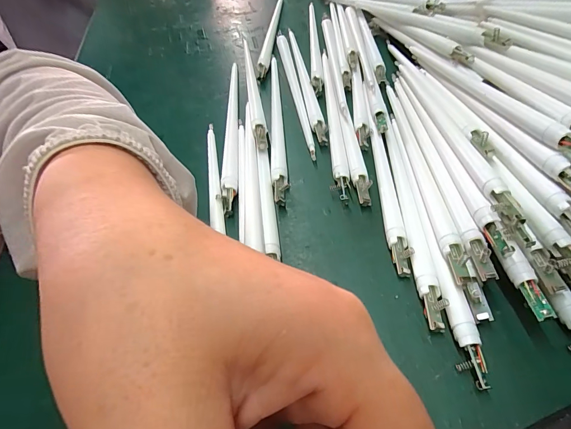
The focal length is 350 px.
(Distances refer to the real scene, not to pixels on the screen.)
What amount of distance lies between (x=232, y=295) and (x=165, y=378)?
2.1 cm

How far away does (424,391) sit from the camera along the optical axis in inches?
6.11

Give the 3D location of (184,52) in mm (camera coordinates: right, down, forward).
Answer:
(-110, -181, 403)

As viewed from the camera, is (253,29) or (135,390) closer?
(135,390)

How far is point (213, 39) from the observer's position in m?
0.42

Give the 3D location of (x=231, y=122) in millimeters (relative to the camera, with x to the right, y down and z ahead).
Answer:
(-44, -78, 300)

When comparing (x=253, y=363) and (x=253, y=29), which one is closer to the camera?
(x=253, y=363)

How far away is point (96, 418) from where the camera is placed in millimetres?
70

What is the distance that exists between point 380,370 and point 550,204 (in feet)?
0.49

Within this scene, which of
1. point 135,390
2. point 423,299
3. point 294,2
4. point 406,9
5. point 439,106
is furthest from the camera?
point 294,2

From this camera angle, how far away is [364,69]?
0.31 m

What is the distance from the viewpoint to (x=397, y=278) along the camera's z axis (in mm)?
191

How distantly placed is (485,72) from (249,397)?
26.2cm

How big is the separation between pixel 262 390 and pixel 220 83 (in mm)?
321

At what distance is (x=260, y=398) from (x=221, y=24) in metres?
0.46

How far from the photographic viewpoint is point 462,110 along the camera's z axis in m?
0.23

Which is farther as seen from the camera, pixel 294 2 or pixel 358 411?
pixel 294 2

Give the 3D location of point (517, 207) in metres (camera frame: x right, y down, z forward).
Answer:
(0.117, -0.004, 0.165)

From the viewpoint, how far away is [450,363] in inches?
6.28

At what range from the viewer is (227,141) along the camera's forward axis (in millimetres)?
293

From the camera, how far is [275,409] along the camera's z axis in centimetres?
8.2

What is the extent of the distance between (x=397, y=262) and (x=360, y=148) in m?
0.10

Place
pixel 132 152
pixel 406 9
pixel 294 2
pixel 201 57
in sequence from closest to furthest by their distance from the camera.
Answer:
pixel 132 152
pixel 406 9
pixel 201 57
pixel 294 2
